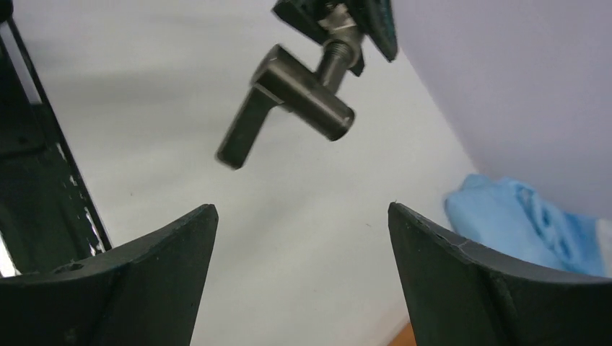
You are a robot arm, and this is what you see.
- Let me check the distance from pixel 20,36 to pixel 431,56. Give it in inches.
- 28.6 in
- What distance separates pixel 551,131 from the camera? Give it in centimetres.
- 60.4 cm
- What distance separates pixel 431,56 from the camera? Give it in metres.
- 0.724 m
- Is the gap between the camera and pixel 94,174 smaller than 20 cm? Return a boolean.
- false
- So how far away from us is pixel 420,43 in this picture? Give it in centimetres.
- 73.3 cm
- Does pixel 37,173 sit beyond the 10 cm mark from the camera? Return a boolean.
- true
